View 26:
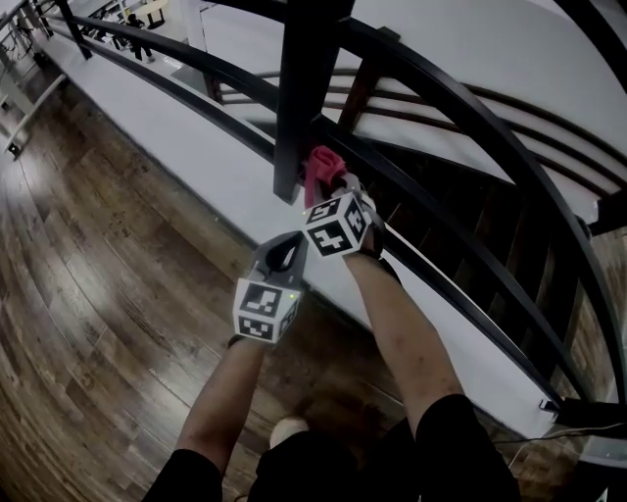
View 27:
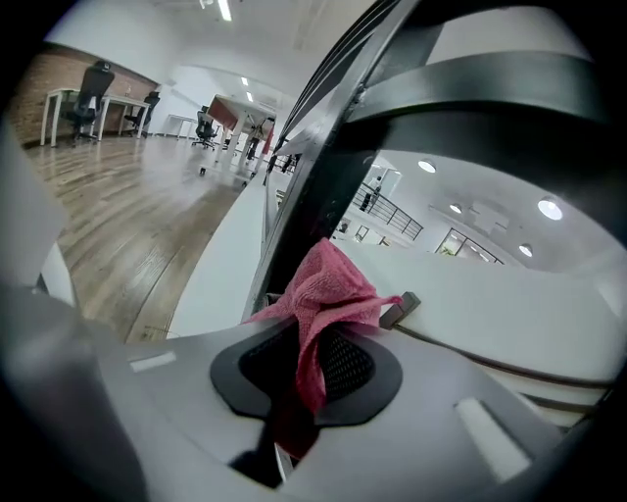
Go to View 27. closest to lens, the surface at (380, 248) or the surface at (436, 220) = the surface at (380, 248)
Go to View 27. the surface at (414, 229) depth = 5.89 m
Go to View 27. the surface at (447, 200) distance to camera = 4.78 m
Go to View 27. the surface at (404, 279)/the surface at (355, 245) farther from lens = the surface at (355, 245)
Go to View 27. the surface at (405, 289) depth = 1.26 m
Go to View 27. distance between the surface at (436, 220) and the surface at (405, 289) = 6.44 m
